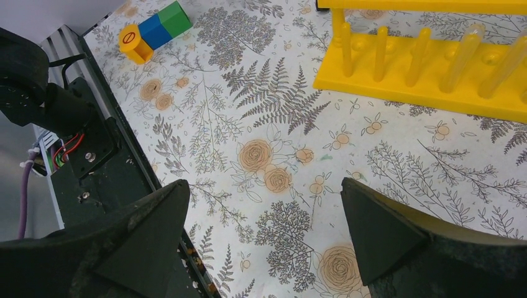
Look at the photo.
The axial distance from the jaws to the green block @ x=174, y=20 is 0.345 m.
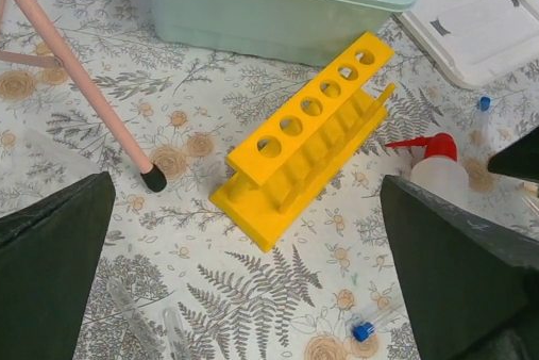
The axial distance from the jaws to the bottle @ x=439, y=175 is 0.183 m.
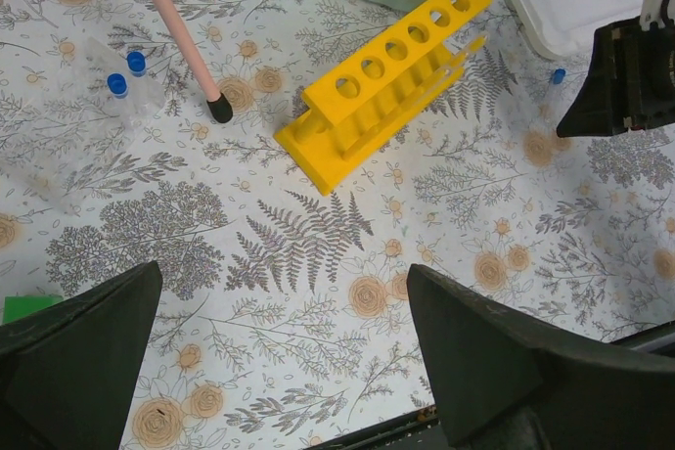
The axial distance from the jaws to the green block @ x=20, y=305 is 0.064 m.
